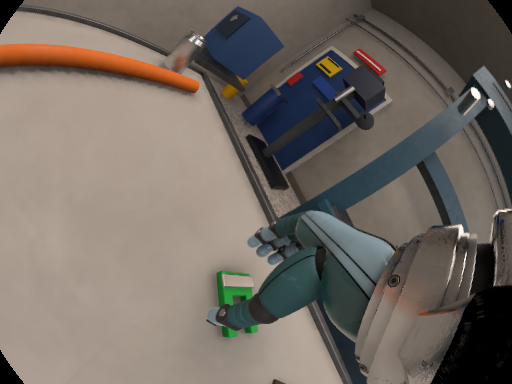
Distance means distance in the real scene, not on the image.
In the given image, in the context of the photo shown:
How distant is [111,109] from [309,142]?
3.346 metres

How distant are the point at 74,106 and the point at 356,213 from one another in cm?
330.6

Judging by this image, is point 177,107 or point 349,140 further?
point 349,140

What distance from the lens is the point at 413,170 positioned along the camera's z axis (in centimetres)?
220.2

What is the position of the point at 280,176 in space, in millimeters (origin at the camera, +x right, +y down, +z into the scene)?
(398, -252, 2919)

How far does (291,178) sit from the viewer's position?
134.50 inches

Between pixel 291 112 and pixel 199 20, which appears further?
pixel 291 112

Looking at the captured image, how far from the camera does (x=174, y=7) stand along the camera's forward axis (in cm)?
158.0

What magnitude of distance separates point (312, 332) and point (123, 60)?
0.559 m

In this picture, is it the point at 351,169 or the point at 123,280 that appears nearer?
the point at 123,280

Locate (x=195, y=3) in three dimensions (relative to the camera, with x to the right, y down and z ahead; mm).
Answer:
(-978, -3047, 1662)

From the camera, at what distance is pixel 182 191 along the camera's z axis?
0.210 m

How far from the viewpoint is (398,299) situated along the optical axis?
0.094ft

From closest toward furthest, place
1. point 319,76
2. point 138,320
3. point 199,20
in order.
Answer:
point 138,320
point 199,20
point 319,76

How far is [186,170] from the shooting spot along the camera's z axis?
234mm

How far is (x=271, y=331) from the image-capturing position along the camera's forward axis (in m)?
0.188

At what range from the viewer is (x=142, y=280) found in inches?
4.70

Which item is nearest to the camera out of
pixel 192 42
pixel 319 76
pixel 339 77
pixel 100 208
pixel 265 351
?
pixel 100 208

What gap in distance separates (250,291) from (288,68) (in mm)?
4552

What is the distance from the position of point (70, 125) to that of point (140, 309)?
0.198 meters

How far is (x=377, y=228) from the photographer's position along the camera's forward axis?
8.323 ft

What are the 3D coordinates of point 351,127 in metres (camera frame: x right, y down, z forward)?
(1.671, -1.128, 2.733)

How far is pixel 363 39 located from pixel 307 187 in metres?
3.670
